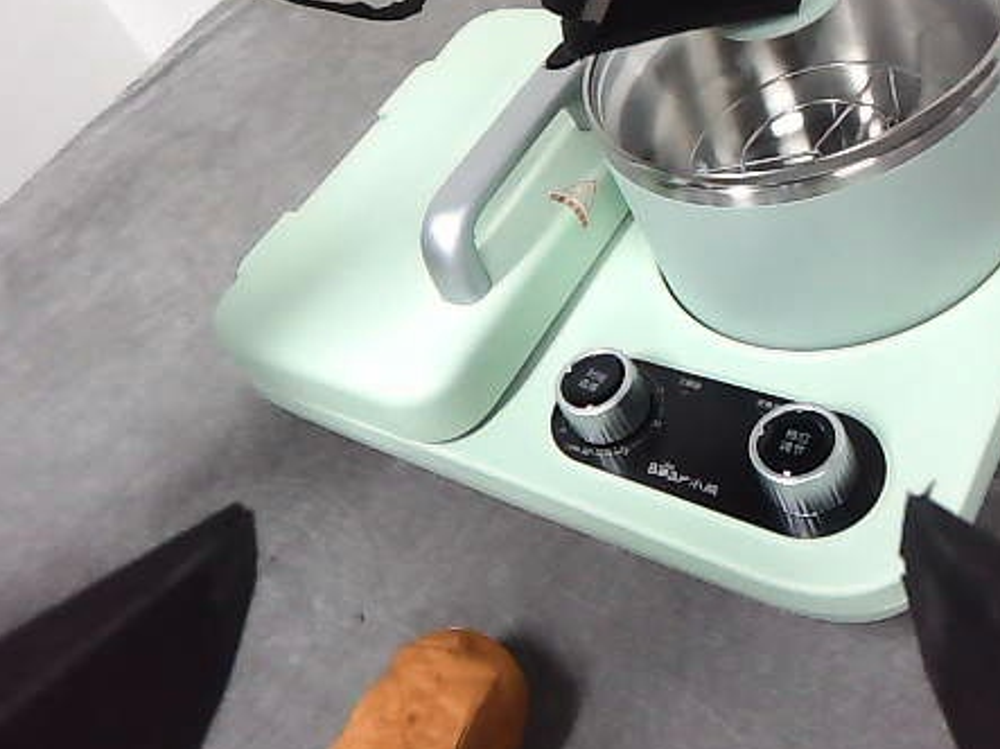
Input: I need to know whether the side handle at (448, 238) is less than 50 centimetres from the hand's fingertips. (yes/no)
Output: yes
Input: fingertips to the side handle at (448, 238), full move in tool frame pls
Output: left by 5.3 centimetres / down by 5.7 centimetres / forward by 28.8 centimetres
